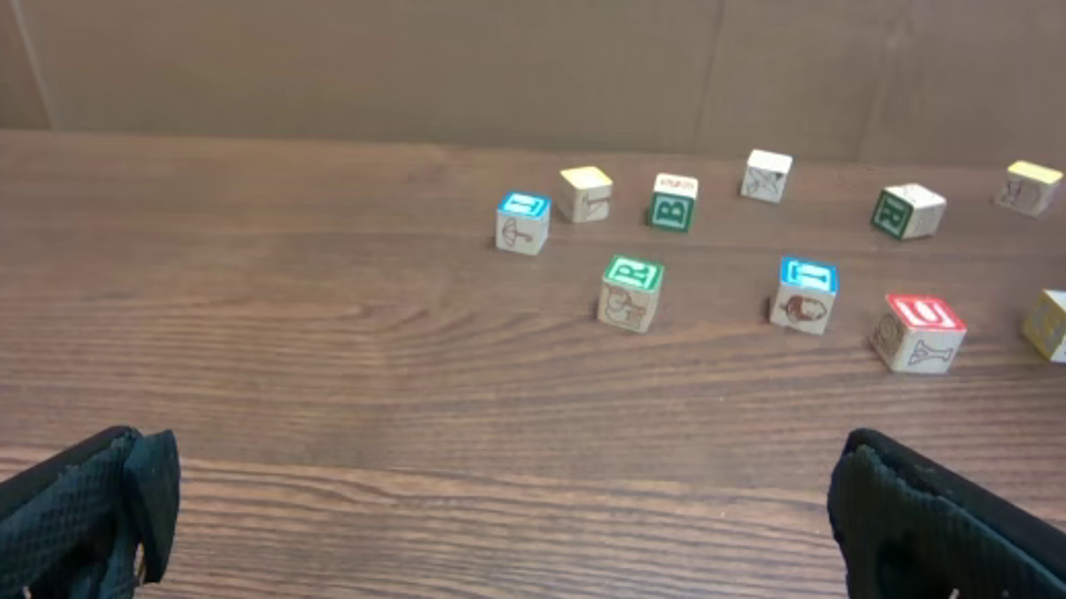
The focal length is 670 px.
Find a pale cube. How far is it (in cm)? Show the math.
Position in the image: (918, 332)
Endpoints: (904, 372), (933, 297)
Span in the image = √((933 - 904)² + (372 - 297)²) = 80 px
Physical span ≈ 4.4 cm
Distance = focal length · physical span / span in the image = 670 · 4.4 / 80 = 36.9 cm
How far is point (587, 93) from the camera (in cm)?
61.2
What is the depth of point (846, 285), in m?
0.43
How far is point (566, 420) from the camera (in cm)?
32.8
